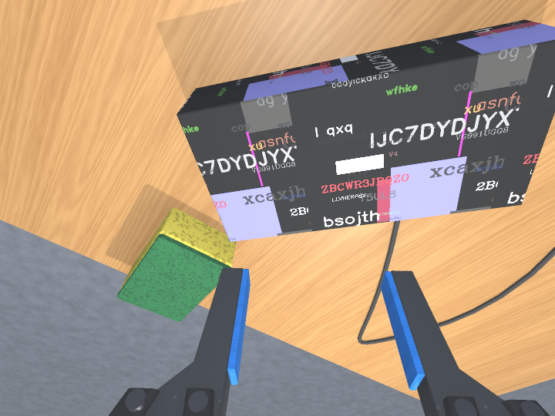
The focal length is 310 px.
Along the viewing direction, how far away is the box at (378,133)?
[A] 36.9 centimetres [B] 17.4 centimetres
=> B
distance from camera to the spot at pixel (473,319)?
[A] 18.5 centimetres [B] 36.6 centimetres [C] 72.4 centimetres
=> B
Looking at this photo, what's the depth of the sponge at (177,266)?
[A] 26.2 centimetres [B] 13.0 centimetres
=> A
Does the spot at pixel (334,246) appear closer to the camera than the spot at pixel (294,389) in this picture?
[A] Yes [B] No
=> A
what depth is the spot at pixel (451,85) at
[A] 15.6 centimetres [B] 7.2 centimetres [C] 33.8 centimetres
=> A
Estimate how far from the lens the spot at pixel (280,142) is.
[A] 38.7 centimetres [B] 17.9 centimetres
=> B
